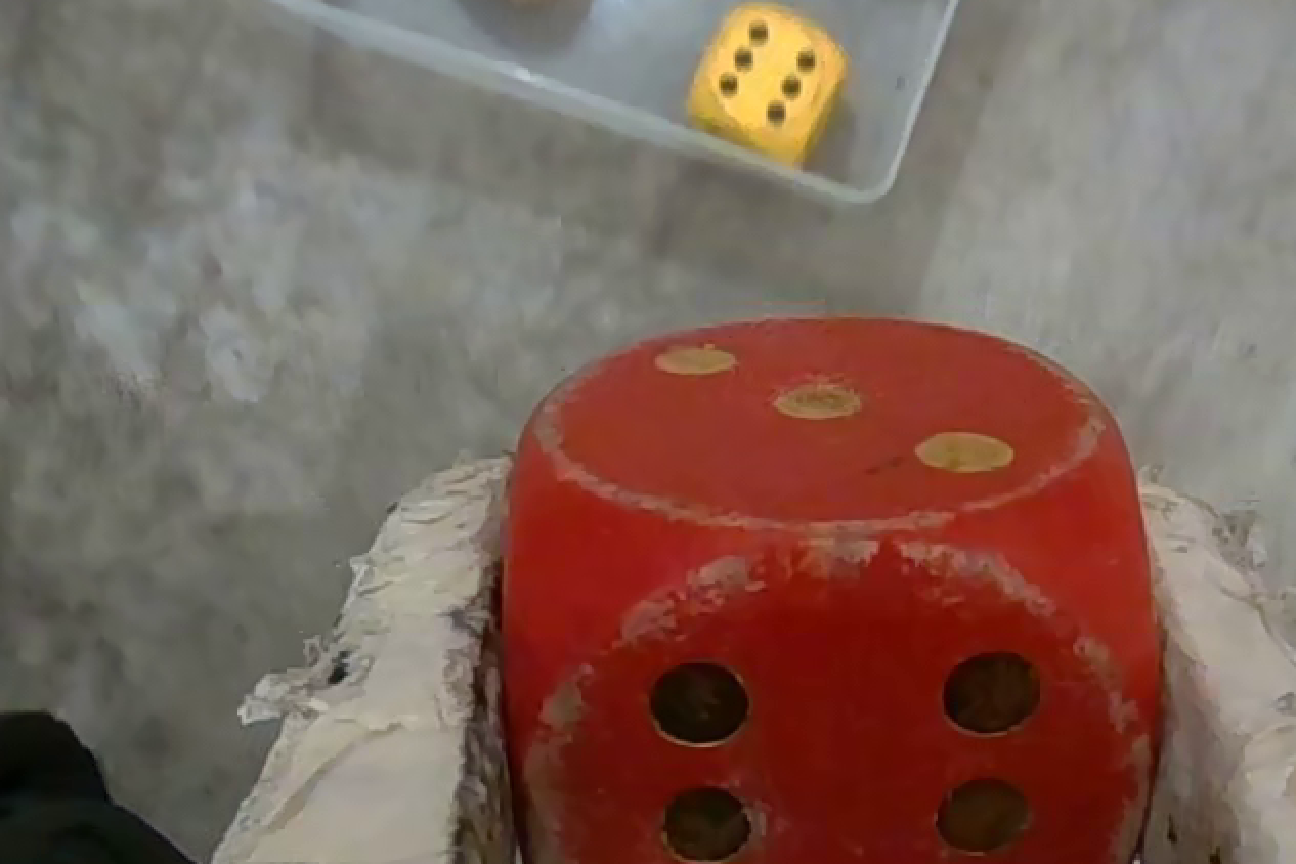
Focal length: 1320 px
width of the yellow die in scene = 5.2 centimeters
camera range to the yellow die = 48.8 centimeters
